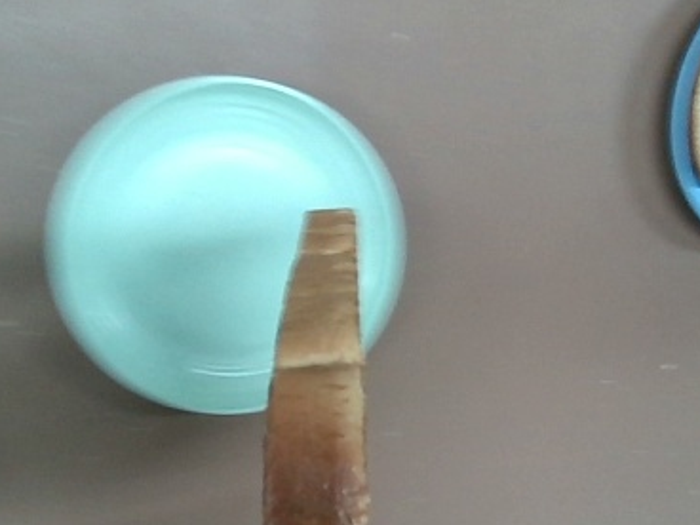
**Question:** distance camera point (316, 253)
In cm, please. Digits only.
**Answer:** 18.6

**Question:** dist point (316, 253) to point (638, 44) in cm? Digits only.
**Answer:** 40.8

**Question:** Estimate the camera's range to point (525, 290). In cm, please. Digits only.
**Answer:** 52.4

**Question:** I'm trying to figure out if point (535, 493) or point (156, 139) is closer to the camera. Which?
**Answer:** point (156, 139)

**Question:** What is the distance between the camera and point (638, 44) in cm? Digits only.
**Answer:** 50.9

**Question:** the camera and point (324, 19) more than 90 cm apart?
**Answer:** no

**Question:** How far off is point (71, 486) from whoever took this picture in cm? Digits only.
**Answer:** 45.9

